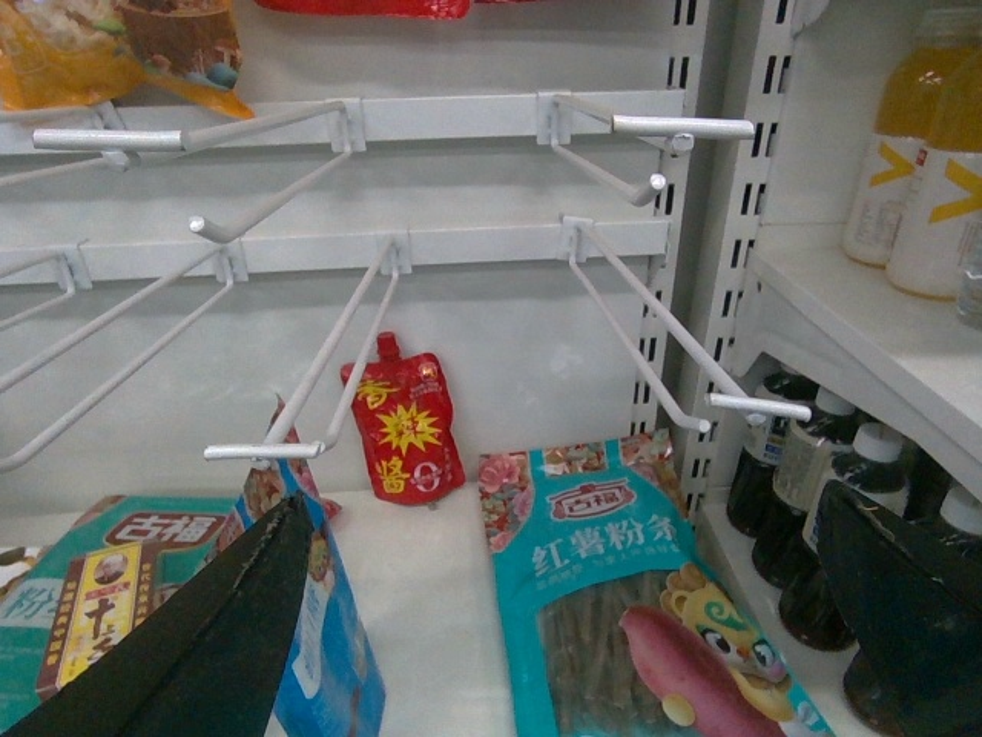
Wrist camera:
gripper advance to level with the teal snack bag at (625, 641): 203 mm
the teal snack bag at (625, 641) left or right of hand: right
